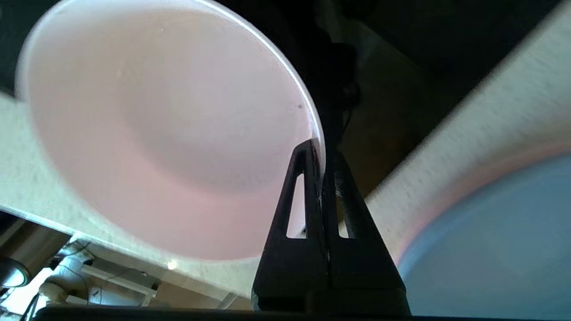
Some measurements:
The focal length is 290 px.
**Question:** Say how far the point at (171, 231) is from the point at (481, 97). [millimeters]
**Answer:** Approximately 202 millimeters.

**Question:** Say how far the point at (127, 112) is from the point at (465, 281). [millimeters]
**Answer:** Approximately 280 millimeters.

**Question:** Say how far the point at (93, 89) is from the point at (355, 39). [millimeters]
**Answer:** Approximately 143 millimeters.

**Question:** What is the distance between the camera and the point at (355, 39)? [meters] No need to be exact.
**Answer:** Around 0.14 meters.

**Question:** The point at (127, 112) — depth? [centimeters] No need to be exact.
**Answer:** Roughly 17 centimeters from the viewpoint.

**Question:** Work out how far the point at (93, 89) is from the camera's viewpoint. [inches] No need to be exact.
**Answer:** That's 6 inches.

